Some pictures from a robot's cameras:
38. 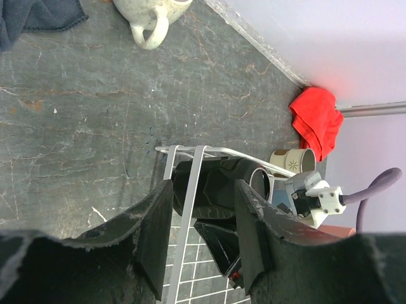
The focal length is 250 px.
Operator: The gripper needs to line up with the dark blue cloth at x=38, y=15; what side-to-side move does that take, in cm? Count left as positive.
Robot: 17.1
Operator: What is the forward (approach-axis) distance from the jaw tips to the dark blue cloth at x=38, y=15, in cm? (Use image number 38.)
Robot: 19.2
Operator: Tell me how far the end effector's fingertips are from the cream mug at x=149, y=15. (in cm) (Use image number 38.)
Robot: 24.0
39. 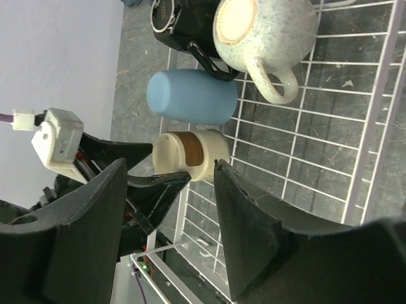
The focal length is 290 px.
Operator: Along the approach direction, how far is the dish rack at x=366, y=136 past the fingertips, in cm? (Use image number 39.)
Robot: 4.8
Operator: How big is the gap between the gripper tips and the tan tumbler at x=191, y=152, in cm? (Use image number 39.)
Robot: 21.1
